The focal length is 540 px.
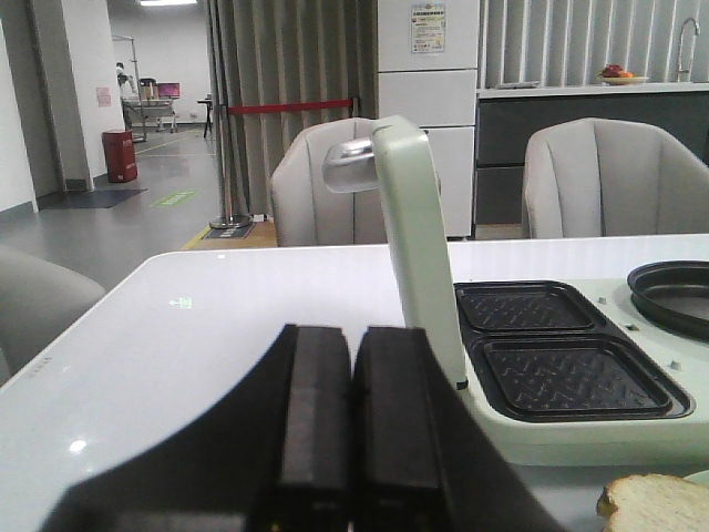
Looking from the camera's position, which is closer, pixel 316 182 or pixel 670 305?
pixel 670 305

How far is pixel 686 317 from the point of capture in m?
0.454

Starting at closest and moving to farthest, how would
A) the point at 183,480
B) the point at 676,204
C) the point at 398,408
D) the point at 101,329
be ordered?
the point at 183,480, the point at 398,408, the point at 101,329, the point at 676,204

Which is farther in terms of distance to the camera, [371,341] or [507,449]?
[507,449]

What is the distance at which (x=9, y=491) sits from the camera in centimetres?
39.1

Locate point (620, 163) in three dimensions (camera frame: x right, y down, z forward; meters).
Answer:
(0.667, -0.196, 1.375)

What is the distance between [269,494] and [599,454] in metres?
0.353

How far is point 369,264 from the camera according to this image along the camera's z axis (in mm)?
845

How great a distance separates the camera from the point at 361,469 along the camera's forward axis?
0.245 feet

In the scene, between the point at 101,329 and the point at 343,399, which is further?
the point at 101,329

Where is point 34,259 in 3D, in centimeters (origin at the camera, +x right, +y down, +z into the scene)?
(-42.8, 2.5, 73.1)

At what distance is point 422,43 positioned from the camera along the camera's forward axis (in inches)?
122.89

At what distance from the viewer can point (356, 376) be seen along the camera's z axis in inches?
3.95

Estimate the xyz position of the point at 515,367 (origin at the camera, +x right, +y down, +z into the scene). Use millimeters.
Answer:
(126, 99, 430)

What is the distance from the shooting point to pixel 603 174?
138.9cm

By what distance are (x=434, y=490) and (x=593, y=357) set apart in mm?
419

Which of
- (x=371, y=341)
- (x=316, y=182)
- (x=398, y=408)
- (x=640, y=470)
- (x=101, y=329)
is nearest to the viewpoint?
(x=398, y=408)

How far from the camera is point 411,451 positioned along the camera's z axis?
0.251 feet

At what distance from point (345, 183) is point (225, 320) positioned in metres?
0.353

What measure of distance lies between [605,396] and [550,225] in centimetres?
98.4

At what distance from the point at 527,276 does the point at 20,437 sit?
24.58 inches

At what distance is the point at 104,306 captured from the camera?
0.717m

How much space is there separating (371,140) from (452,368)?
0.160 m
